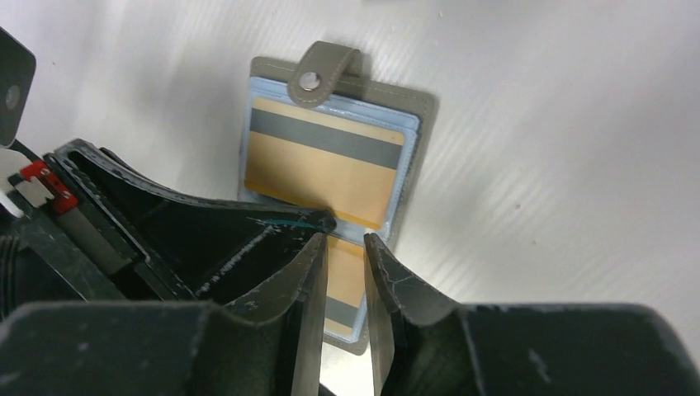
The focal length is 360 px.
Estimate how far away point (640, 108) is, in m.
0.15
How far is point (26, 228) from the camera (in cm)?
12.3
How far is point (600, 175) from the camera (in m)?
0.16
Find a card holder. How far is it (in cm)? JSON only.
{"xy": [338, 125], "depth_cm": 19.2}
